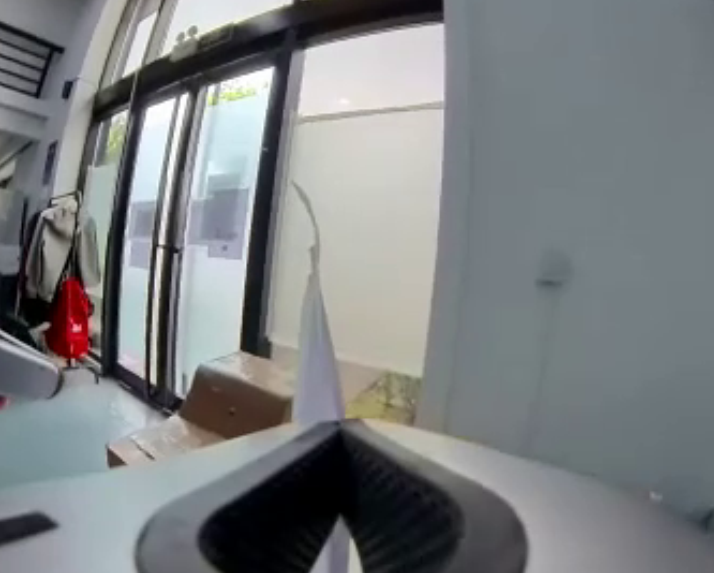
1. Let me know the depth of point [489, 421].
Approx. 1.00 m
2. Let me know the depth of point [206, 368].
Approx. 1.29 m
3. Let me know the depth of point [434, 361].
Approx. 1.06 m
4. Let me know the depth of point [110, 365].
Approx. 2.38 m
5. Let me know the depth of point [271, 33].
Approx. 1.61 m
6. Let me know the depth of point [103, 46].
Approx. 2.48 m
